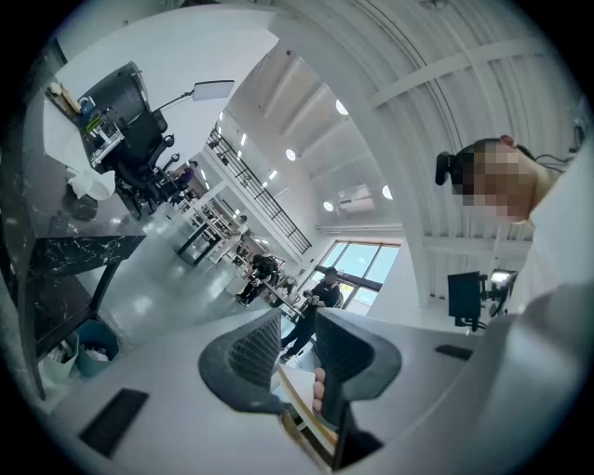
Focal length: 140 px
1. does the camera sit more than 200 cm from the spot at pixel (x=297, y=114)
Yep
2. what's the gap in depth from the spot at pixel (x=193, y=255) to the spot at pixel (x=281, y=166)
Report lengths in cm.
411 cm
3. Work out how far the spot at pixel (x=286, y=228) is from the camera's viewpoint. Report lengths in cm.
687 cm
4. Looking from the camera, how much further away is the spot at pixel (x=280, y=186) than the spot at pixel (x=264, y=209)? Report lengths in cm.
110 cm
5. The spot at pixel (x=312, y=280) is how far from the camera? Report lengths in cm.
598 cm
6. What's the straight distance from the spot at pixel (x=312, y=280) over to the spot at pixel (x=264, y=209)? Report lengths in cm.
391 cm
